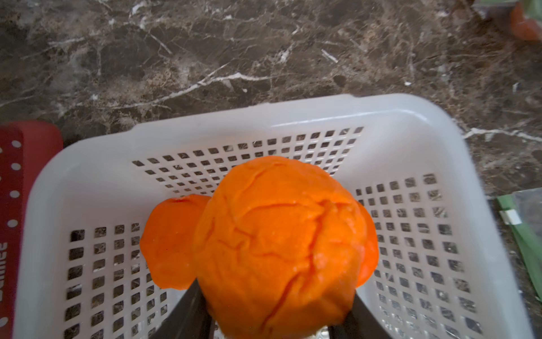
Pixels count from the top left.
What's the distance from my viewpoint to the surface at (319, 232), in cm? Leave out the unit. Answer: 6.4
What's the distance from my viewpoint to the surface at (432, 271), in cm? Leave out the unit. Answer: 13.1
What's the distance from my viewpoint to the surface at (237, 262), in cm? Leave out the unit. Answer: 6.3
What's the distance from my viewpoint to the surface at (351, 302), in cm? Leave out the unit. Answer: 6.4
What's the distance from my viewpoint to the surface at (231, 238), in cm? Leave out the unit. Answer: 6.6
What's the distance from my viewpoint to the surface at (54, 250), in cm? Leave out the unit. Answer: 11.0
